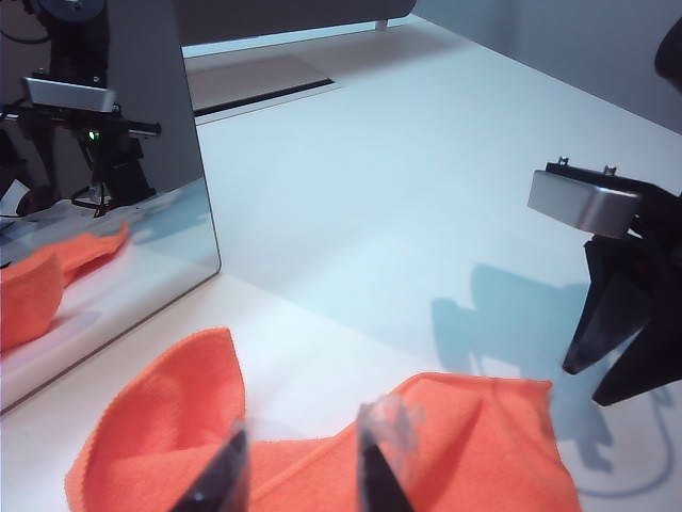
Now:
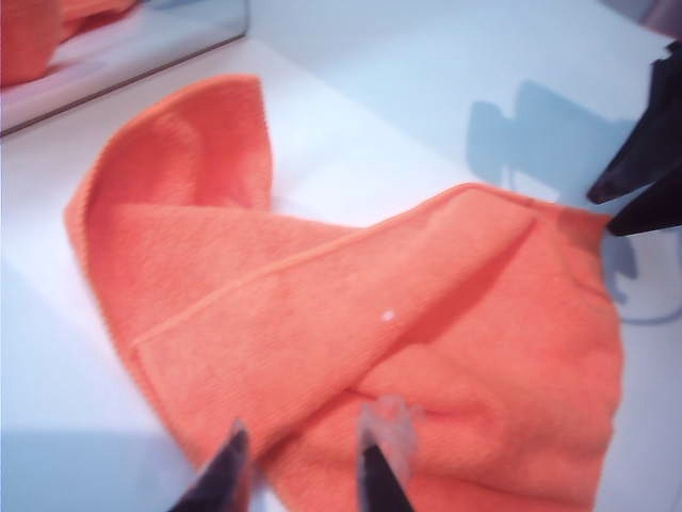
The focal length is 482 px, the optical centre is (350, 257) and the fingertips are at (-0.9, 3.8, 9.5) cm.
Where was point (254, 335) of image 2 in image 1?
out of view
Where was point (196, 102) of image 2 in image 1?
[177, 359]
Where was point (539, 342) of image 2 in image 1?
out of view
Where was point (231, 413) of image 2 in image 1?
out of view
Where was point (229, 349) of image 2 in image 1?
out of view
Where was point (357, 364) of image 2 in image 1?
out of view
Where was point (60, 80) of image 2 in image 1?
[60, 337]
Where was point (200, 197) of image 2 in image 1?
[183, 438]
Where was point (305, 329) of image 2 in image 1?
out of view
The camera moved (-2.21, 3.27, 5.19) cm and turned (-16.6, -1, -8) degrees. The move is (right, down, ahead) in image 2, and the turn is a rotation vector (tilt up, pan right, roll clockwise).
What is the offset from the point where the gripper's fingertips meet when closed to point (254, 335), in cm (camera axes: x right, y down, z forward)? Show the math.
Same point in image 1: out of view, so can't triangulate
Depth ≈ 18.8 cm
Right of the camera = (x − centre x) × depth ÷ focal length = (254 − 350) × 18.8 ÷ 482 = -3.7 cm
Down from the camera = (y − centre y) × depth ÷ focal length = (335 − 257) × 18.8 ÷ 482 = 3.0 cm
Offset = (right, down, depth) − fingertips = (-3.7, 3.0, 18.8) − (-0.9, 3.8, 9.5) = (-2.8, -0.8, 9.3) cm
If I closed now, would that point be between the fingertips? no
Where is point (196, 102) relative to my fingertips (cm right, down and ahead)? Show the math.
Same point in image 1: (177, 359)
Lens distortion: small
With the camera's turn undone = (177, 359) rotated by (16.6, 1, 8) degrees = (186, 194)
Parallax in y = 194 − 102 = 92 px
Pixels from centre = 194 − 257 = -63 px
Depth = (focal length × move down − pixels from centre × move ahead) ÷ parallax = (482 × 3.27 − (-63) × 5.19) ÷ 92 = (1576.14 − (-326.97)) ÷ 92 = 1903.11 ÷ 92 = 20.7 cm
Right of the camera = (x − centre x) × depth ÷ focal length = (196 − 350) × 20.7 ÷ 482 = -6.6 cm
Down from the camera = (y − centre y) × depth ÷ focal length = (102 − 257) × 20.7 ÷ 482 = -6.7 cm
Offset = (right, down, depth) − fingertips = (-6.6, -6.7, 20.7) − (-0.9, 3.8, 9.5) = (-5.7, -10.5, 11.2) cm
If I closed now, would that point be between the fingertips? no
